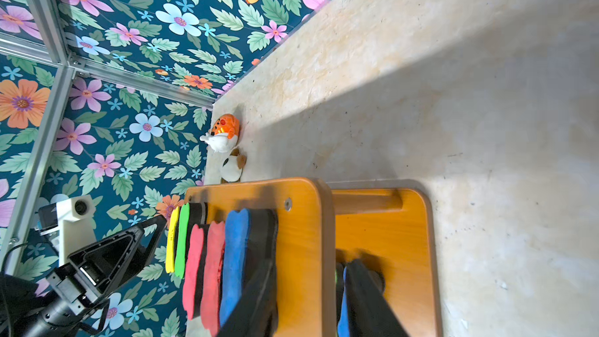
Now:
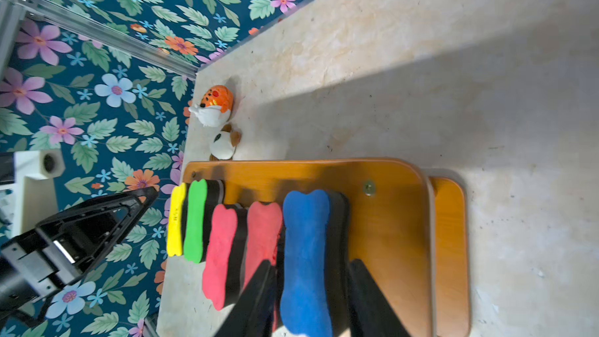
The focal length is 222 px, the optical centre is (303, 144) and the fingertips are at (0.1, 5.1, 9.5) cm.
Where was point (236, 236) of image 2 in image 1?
[202, 252]
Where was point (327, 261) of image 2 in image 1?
[247, 272]
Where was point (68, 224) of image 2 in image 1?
[90, 253]
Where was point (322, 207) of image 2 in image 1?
[245, 224]
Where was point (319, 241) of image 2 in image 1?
[242, 253]
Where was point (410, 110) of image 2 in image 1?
[379, 123]
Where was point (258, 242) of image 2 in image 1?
[211, 257]
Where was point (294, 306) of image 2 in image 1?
[227, 313]
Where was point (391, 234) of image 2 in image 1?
[301, 246]
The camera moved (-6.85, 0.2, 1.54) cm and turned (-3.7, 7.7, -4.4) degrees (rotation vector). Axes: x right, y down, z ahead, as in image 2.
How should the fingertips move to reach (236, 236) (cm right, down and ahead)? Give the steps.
Match in image 1: (202, 252)
Lens distortion: small
Corrected for the turn = (202, 252) rotated by (3.7, -7.7, 4.4) degrees = (159, 233)
Parallax in x = 159 - 236 = -77 px
Pixels from centre = 159 - 303 = -144 px
Depth = (focal length * move right - pixels from centre * move ahead) / parallax = (222 * (-6.85) - (-144) * 1.54) / (-77) = (-1520.7 - (-221.76)) / (-77) = -1298.94 / (-77) = 16.9 cm
Right of the camera ≈ -5.1 cm
Down from the camera ≈ 6.6 cm
Offset = (right, down, depth) - fingertips = (-5.1, 6.6, 16.9) - (0.1, 5.1, 9.5) = (-5.2, 1.5, 7.4) cm
Between the fingers? no
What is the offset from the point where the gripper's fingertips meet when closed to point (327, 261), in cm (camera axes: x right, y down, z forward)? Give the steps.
Match in image 1: (247, 272)
Lens distortion: small
Corrected for the turn = (247, 272) rotated by (3.7, -7.7, 4.4) degrees = (207, 253)
Parallax in x = 207 - 327 = -120 px
Pixels from centre = 207 - 303 = -96 px
Depth = (focal length * move right - pixels from centre * move ahead) / parallax = (222 * (-6.85) - (-96) * 1.54) / (-120) = (-1520.7 - (-147.84)) / (-120) = -1372.86 / (-120) = 11.4 cm
Right of the camera ≈ 1.2 cm
Down from the camera ≈ 5.6 cm
Offset = (right, down, depth) - fingertips = (1.2, 5.6, 11.4) - (0.1, 5.1, 9.5) = (1.1, 0.5, 1.9) cm
Between the fingers? maybe
